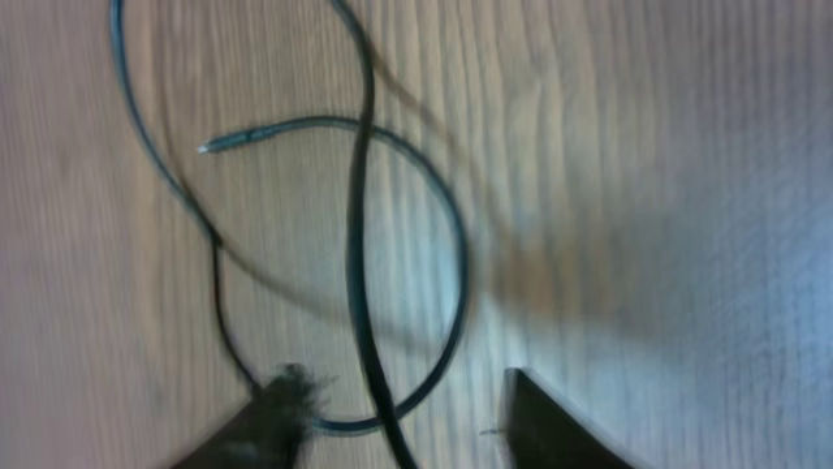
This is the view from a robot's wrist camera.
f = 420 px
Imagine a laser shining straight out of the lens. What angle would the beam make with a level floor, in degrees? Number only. 69
